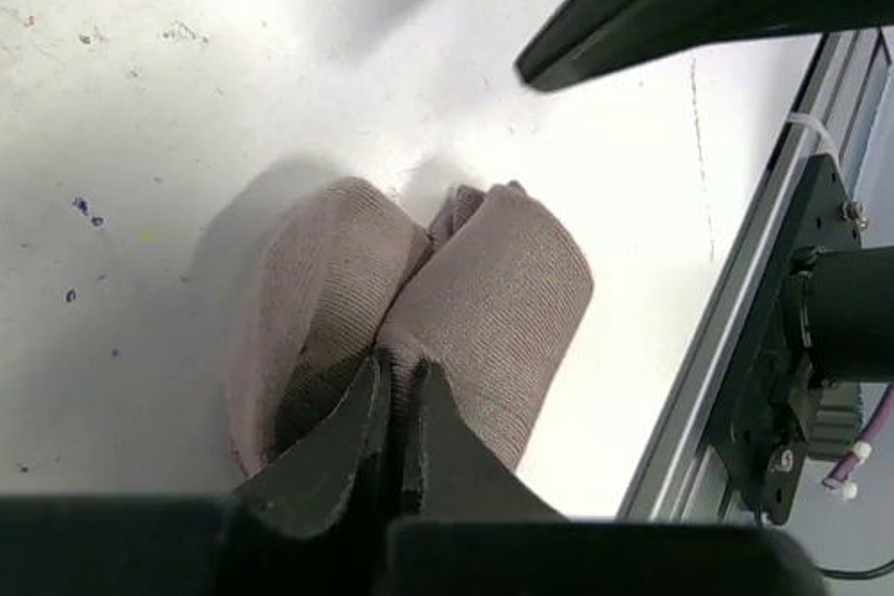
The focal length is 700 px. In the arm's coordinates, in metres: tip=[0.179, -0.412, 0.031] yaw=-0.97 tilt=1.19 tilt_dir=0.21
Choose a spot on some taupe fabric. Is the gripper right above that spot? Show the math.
Taupe fabric: at (484, 297)
Where the gripper would land: (342, 376)
Offset right in the image ≈ 0.013 m
Offset up in the image ≈ 0.018 m
Image right, in the arm's axes = (cos(yaw), sin(yaw)) = (cos(-0.97), sin(-0.97)) = (0.565, -0.825)
Image up, in the arm's axes = (-sin(yaw), cos(yaw)) = (0.825, 0.565)
Move = offset right × image right + offset up × image up = 0.013 × (0.565, -0.825) + 0.018 × (0.825, 0.565) = (0.022, -0.001) m
Goal = tip + move = (0.179, -0.412) + (0.022, -0.001) = (0.201, -0.413) m
Distance to move = √(0.022² + (-0.001)²) = 0.022 m
Lined up (within 0.02 m)? 0.022 ≥ 0.02, so no
